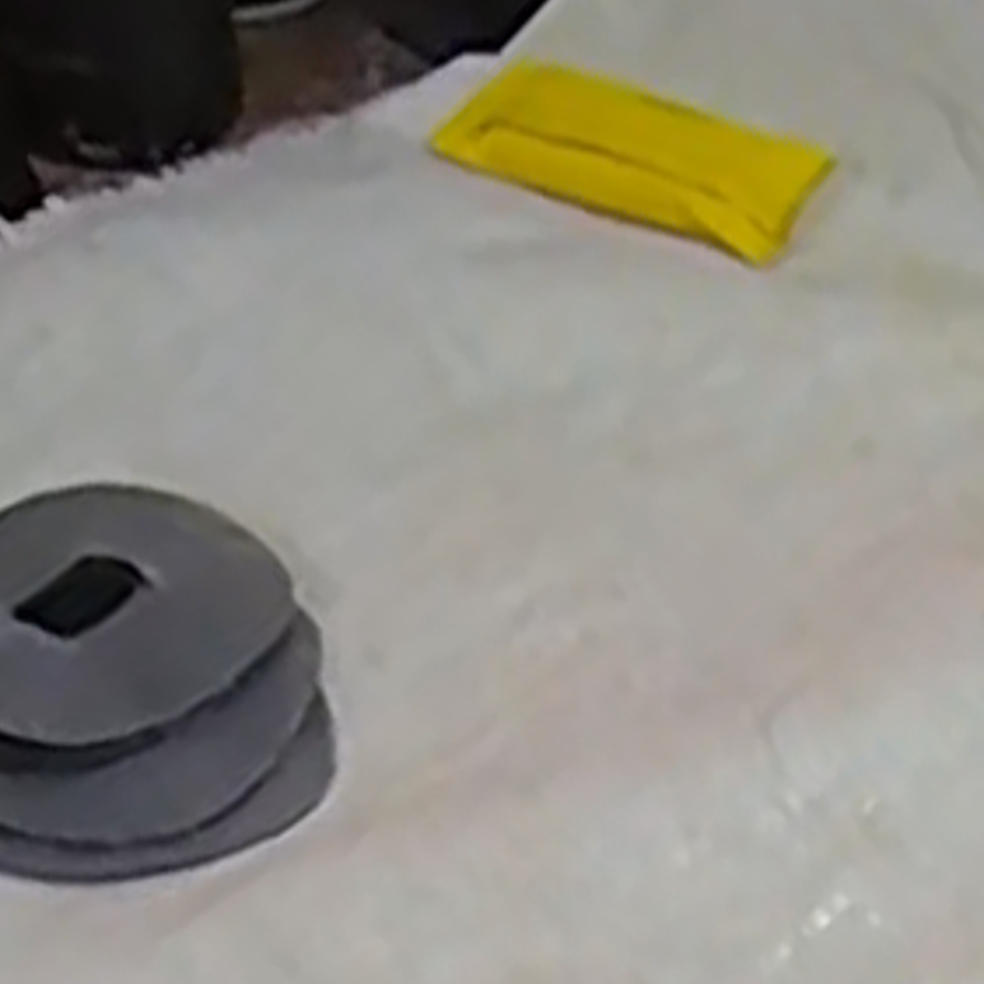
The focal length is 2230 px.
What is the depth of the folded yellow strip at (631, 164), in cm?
59.1
